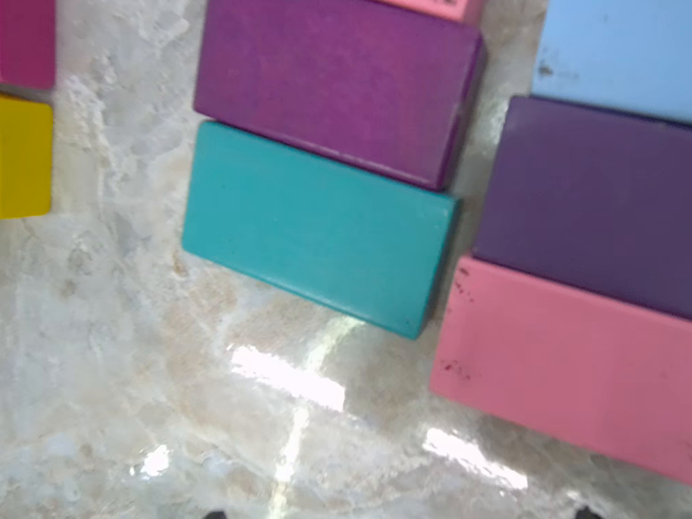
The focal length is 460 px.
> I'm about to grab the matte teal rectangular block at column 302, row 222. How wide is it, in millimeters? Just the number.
28
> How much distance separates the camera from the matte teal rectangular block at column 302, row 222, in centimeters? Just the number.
10.0
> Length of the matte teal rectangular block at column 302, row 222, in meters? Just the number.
0.059
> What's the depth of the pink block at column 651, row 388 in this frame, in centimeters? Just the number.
8.7
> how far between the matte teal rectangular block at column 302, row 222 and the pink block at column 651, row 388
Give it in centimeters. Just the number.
7.6
